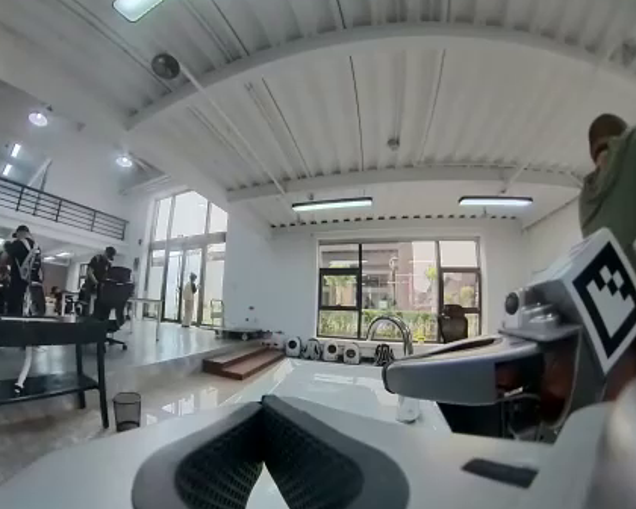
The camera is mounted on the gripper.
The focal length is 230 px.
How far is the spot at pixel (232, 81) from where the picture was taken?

Around 1.433 m.

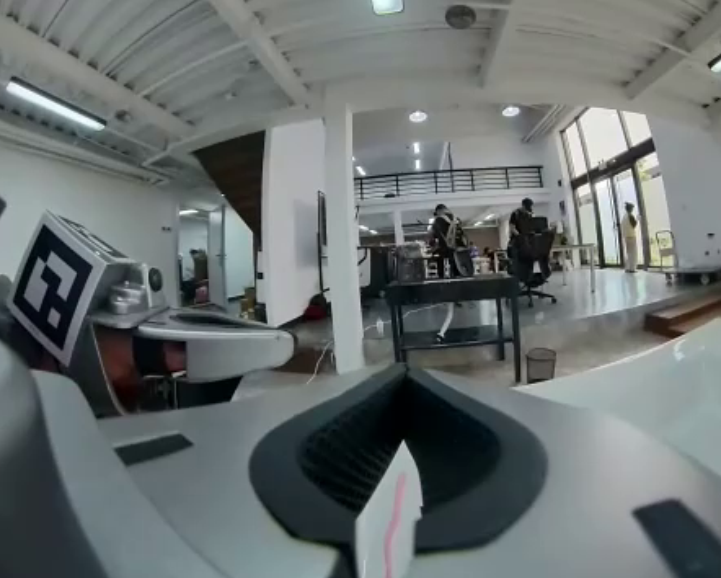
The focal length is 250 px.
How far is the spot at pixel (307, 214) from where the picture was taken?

Around 3.277 m.

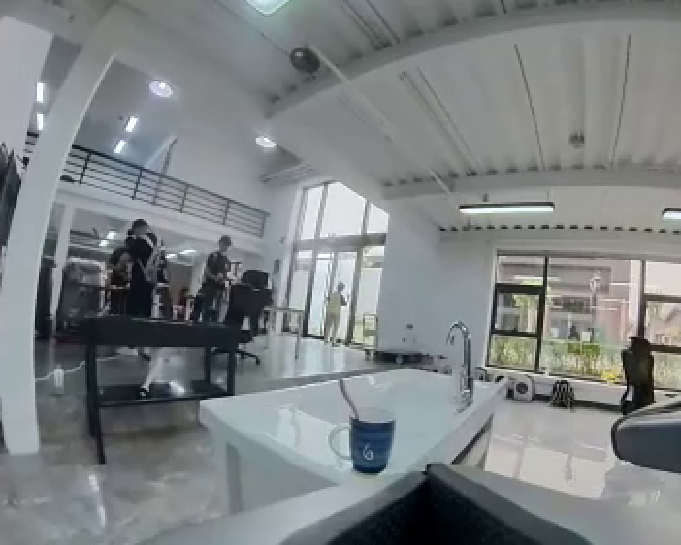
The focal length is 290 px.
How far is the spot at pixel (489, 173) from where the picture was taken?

Around 3.021 m.

